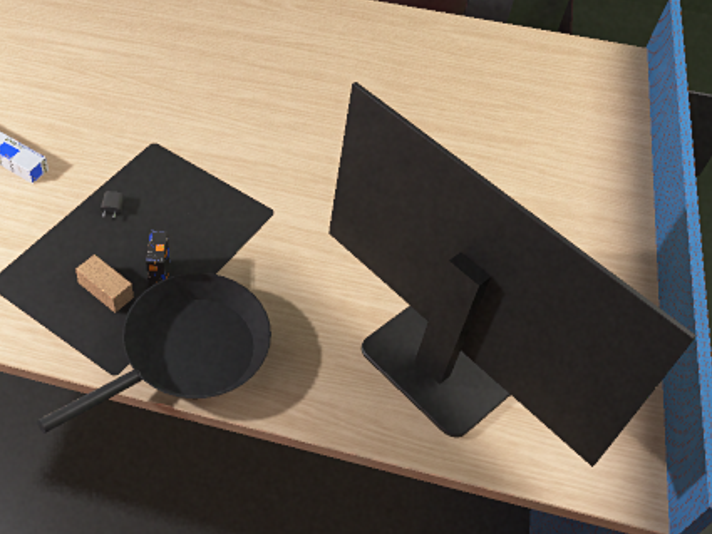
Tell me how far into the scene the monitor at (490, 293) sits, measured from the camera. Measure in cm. 126 centimeters
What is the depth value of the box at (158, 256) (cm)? 142 centimeters
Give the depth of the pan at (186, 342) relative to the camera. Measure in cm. 142 centimeters
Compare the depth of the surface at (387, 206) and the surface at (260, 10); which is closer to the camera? The surface at (387, 206)
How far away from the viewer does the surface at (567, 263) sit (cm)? 111 centimeters
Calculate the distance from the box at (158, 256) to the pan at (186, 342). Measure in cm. 15 centimeters
